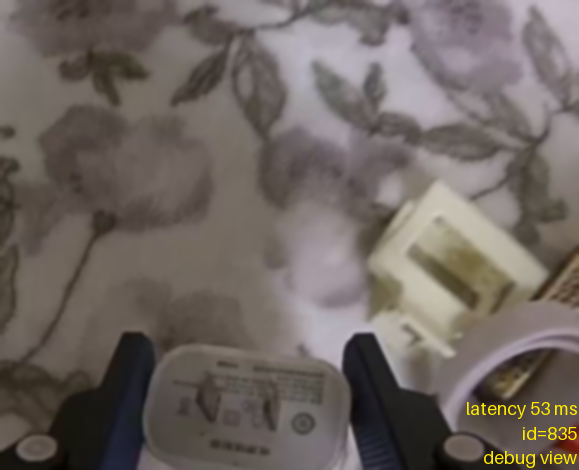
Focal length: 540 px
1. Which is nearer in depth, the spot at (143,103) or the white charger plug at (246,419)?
the white charger plug at (246,419)
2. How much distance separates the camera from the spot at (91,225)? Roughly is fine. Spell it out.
eighteen centimetres
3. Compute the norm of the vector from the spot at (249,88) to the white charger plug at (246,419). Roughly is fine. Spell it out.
thirteen centimetres
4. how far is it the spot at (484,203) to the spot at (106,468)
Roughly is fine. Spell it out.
seventeen centimetres
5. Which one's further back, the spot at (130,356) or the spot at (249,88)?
the spot at (249,88)
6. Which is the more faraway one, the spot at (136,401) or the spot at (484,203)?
the spot at (484,203)
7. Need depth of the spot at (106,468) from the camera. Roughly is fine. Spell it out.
seven centimetres
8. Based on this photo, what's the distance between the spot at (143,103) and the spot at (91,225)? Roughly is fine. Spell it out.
five centimetres
